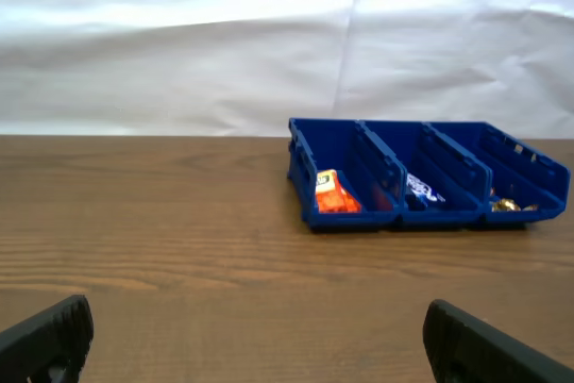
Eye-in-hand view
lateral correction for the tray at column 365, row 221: Right by 4.2 inches.
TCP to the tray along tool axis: 10.1 inches.
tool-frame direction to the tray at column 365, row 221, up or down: Down.
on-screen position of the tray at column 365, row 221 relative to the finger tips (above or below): Above.
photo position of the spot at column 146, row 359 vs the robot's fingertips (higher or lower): Lower.
